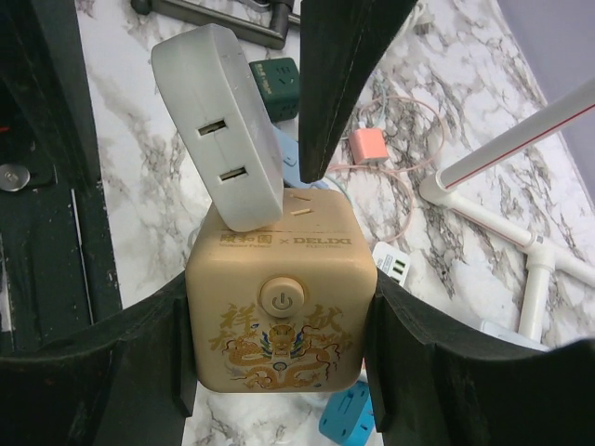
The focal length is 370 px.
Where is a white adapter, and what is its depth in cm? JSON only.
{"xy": [201, 70], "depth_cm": 8.3}
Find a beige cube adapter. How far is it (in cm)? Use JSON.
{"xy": [282, 292], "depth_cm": 10.3}
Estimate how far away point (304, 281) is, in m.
0.104
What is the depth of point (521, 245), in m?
0.504
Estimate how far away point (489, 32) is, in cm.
64.7
